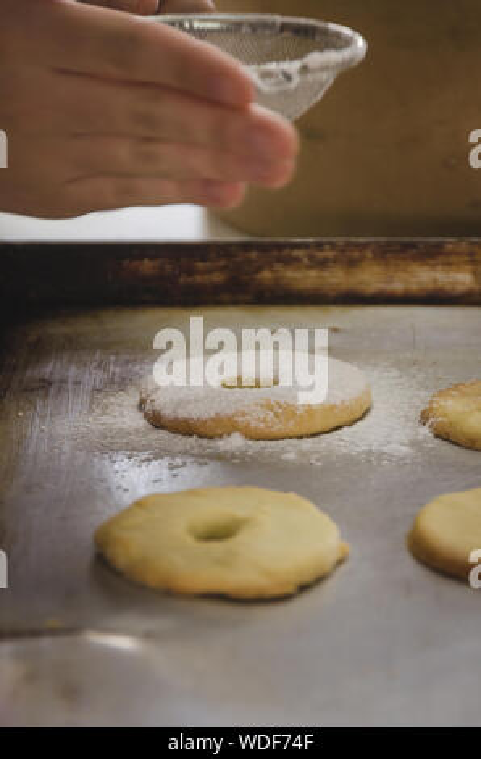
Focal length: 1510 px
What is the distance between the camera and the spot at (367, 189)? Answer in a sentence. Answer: The depth is 0.740 meters.
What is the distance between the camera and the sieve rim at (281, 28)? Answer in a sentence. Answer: The depth is 0.525 meters.
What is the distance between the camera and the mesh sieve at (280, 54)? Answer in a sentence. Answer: The depth is 0.534 meters.
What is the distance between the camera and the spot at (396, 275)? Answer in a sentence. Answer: The depth is 0.667 meters.
